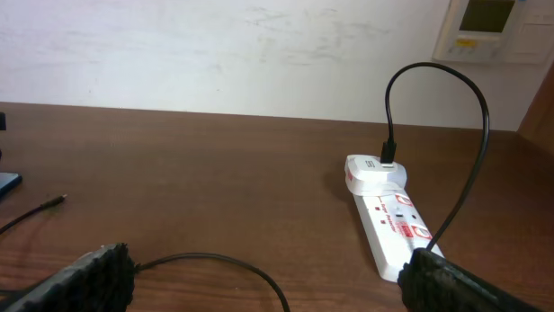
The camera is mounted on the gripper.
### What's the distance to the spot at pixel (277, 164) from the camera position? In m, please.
0.465 m

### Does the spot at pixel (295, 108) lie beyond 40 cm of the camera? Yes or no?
Yes

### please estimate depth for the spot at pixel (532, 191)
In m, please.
0.451 m

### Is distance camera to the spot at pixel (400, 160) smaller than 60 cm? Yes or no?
Yes

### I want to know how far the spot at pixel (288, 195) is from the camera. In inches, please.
15.7 in

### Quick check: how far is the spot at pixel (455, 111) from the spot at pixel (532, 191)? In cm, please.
22.6 cm

